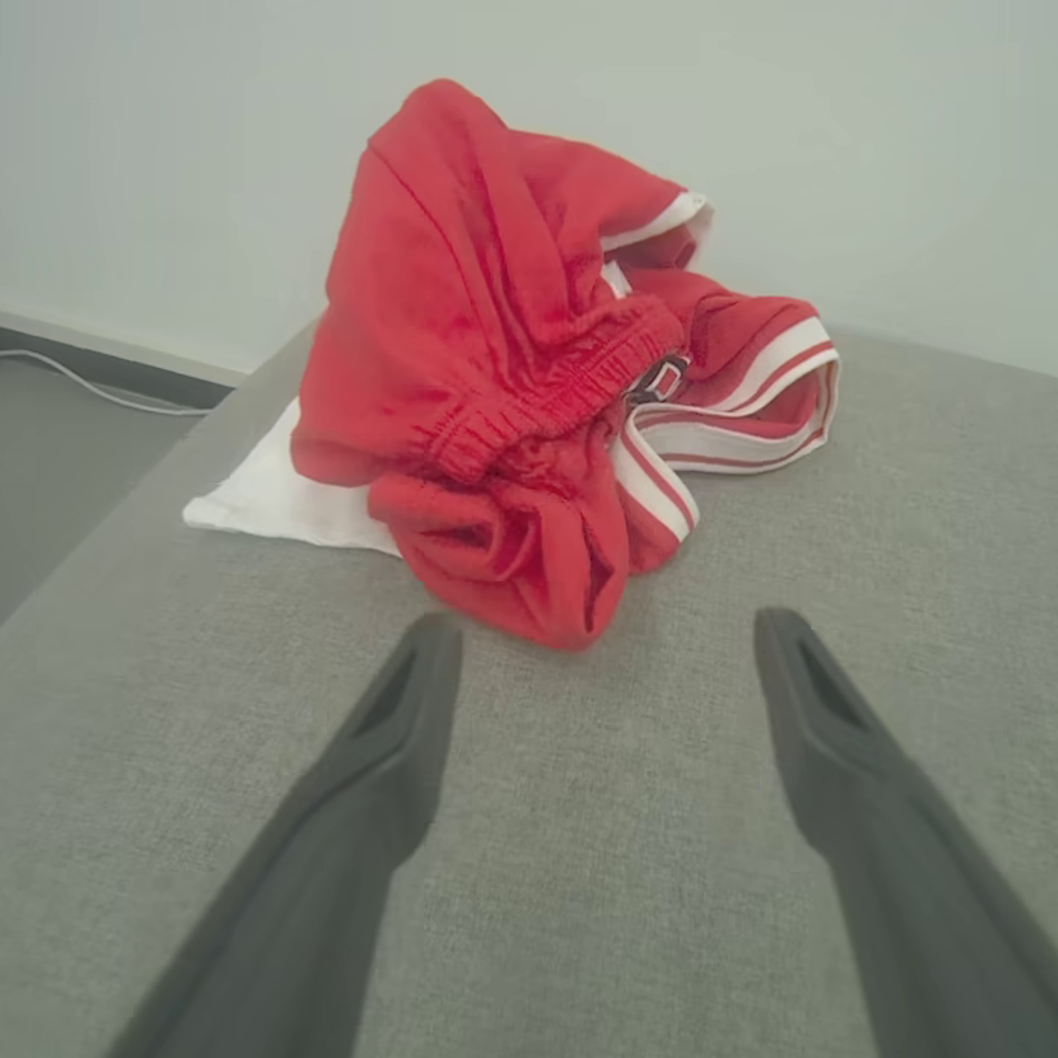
### Determine the physical width of the red garment.
15.4 cm.

